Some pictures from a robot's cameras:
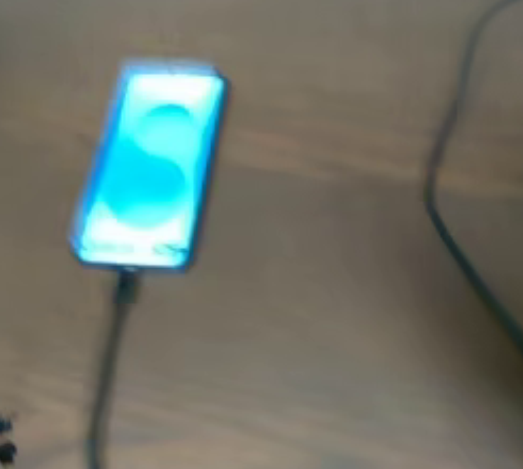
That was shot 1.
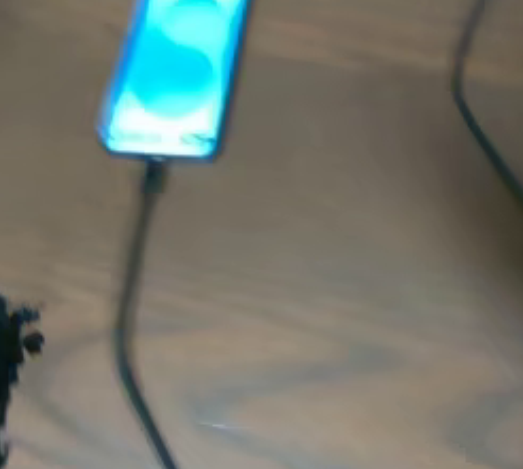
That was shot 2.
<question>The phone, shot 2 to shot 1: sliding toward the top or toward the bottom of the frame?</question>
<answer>toward the bottom</answer>
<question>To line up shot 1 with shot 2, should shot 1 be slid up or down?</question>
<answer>up</answer>
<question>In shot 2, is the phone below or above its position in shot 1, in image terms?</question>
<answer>above</answer>
